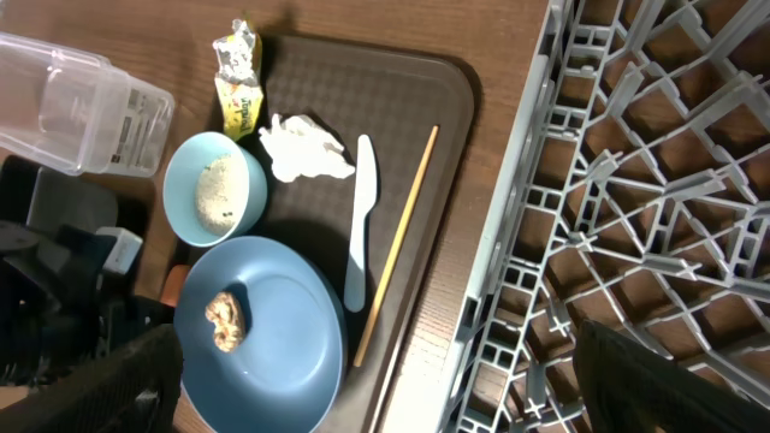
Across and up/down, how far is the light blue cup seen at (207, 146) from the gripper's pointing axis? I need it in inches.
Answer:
Shift 7.5 in left and 1.4 in down.
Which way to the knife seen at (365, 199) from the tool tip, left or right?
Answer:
left
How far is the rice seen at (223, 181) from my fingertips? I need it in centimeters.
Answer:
39.2 cm away.
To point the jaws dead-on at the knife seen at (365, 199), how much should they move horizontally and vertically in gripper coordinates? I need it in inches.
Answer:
It's 0.7 in left and 2.9 in down in the gripper's frame.
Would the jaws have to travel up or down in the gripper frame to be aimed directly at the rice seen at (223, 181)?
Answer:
For pointing at the rice seen at (223, 181), the required vertical shift in the gripper's own frame is down.
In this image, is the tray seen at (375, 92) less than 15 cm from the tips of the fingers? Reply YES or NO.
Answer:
NO
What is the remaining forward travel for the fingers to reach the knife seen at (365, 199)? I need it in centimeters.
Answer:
27.9 cm.
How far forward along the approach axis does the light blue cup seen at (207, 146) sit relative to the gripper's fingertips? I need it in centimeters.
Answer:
34.0 cm or so.
